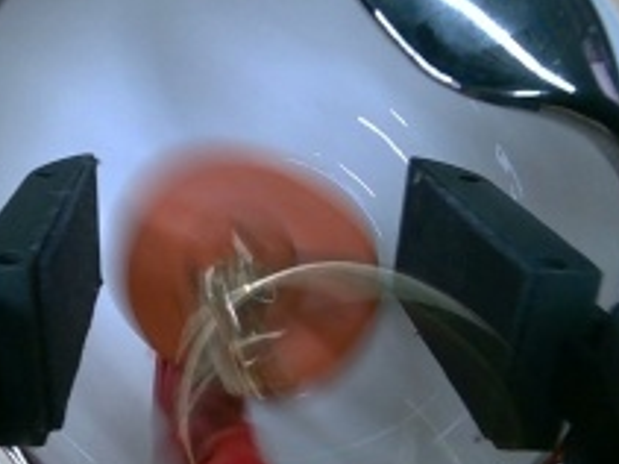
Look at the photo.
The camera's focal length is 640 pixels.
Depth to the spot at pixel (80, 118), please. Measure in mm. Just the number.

136

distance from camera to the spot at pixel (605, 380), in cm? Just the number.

7.2

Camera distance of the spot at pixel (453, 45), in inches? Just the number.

3.2

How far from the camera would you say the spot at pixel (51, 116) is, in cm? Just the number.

13.0

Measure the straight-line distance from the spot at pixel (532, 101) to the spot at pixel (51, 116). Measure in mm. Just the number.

96

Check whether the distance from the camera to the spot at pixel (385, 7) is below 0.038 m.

No.

